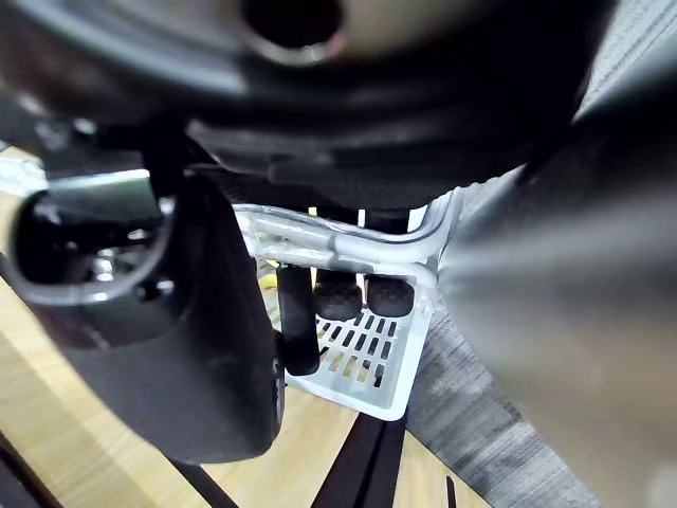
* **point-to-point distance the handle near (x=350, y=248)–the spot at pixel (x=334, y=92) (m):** 0.054
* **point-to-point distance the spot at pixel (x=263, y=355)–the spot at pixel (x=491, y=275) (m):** 0.061
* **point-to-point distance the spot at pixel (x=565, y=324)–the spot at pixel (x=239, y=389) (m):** 0.066
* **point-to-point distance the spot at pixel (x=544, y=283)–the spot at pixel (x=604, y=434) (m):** 0.031
